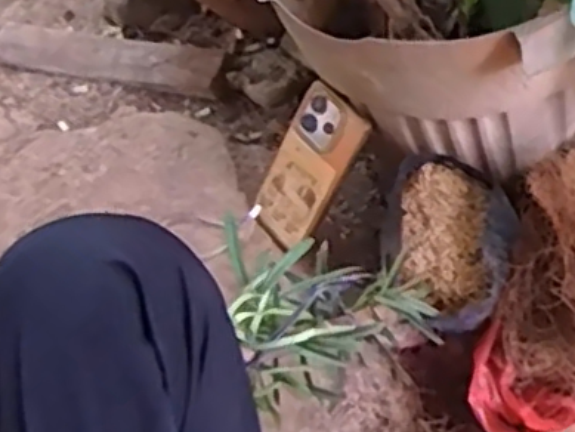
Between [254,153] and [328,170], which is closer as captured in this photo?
[328,170]

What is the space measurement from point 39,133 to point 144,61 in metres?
0.148

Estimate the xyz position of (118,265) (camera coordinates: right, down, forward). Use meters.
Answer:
(-0.082, 0.024, 0.428)

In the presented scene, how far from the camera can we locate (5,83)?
3.565ft

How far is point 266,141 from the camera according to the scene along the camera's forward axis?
3.156ft

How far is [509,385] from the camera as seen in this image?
0.731m

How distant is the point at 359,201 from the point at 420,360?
0.579 ft

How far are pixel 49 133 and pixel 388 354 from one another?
0.472 m

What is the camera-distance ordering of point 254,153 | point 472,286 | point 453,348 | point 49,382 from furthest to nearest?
point 254,153
point 453,348
point 472,286
point 49,382

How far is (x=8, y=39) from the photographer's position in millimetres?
1108

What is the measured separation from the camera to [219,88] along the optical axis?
99.2cm

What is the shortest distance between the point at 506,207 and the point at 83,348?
0.434m

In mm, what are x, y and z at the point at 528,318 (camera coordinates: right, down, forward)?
(200, 85, 692)

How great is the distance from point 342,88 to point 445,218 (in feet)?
0.484

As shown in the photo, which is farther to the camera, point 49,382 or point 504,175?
point 504,175

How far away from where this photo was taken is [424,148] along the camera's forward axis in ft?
2.419

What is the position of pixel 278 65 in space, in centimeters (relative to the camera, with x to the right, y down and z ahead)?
(-1.0, -17.8, 100.0)

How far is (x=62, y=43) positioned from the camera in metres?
1.087

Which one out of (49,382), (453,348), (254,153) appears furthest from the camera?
(254,153)

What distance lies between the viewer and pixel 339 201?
868 mm

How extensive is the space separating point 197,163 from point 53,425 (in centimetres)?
52.3

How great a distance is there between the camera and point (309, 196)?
2.654 ft
